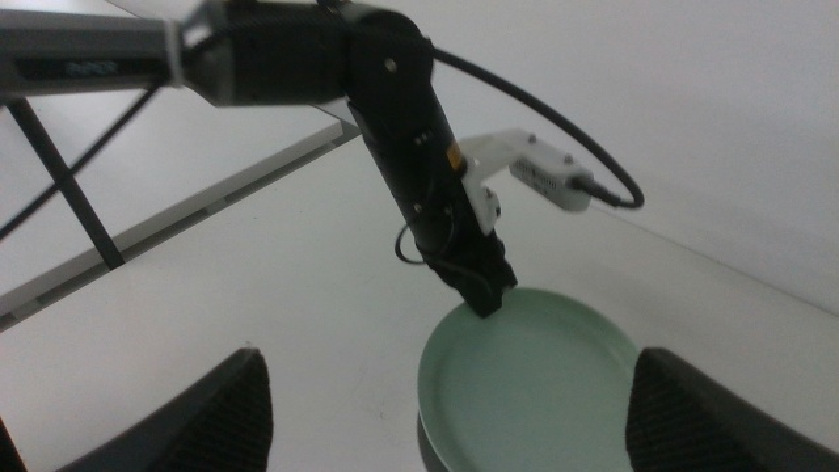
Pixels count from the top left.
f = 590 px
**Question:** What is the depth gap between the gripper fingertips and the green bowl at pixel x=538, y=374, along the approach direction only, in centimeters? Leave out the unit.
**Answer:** 31.2

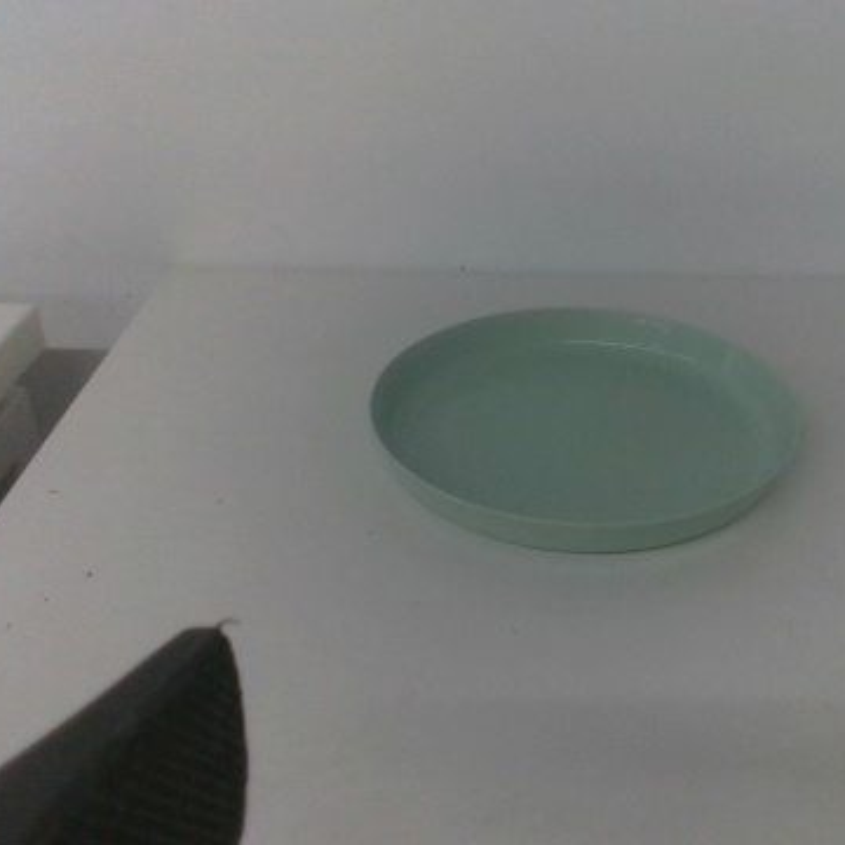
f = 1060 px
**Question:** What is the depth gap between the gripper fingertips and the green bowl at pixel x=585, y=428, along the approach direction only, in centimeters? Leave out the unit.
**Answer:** 34.5

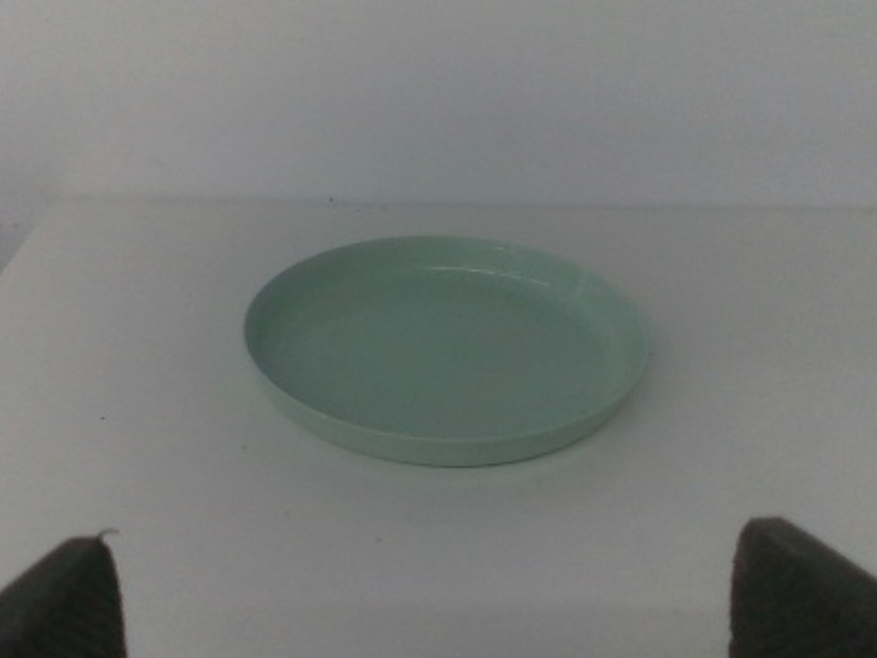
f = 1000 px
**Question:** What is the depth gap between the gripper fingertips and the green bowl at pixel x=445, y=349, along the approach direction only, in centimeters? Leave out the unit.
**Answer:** 34.5

